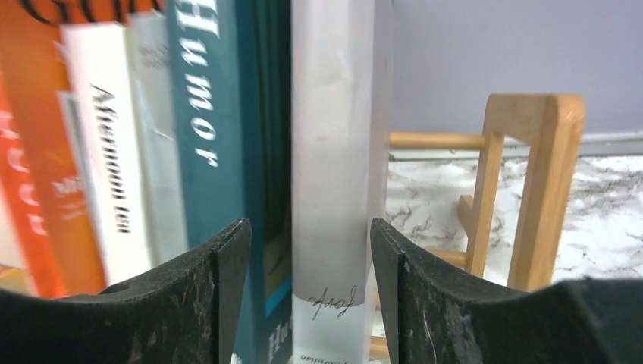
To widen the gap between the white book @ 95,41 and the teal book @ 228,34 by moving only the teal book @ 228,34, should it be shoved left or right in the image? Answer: right
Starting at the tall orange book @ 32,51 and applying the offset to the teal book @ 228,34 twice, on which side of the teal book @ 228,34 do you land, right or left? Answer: right
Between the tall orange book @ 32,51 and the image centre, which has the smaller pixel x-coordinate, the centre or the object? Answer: the object
